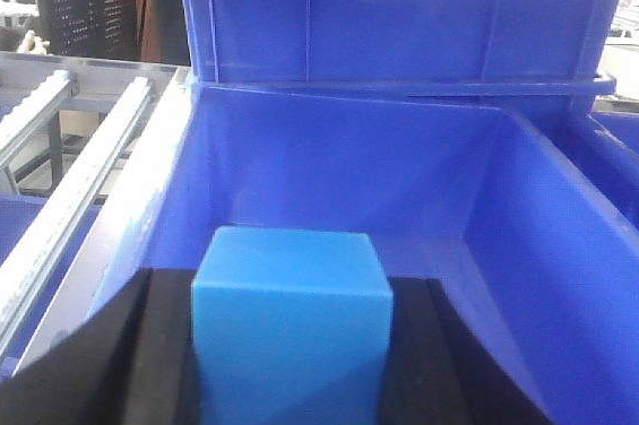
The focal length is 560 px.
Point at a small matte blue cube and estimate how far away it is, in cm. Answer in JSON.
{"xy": [292, 337], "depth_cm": 9.7}
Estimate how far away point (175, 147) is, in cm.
47.8
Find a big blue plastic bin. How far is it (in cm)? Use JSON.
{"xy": [535, 241], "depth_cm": 51.3}
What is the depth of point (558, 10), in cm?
58.8
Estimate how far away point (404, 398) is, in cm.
8.2
